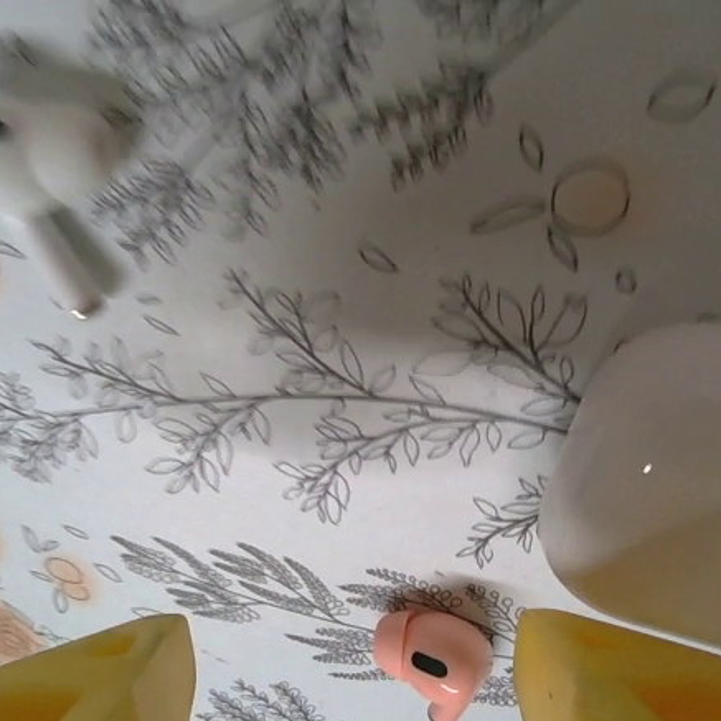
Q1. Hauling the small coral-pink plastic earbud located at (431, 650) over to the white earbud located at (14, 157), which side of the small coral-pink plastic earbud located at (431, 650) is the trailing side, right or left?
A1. Right.

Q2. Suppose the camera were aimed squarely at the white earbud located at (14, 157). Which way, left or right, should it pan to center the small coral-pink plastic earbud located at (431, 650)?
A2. Right.

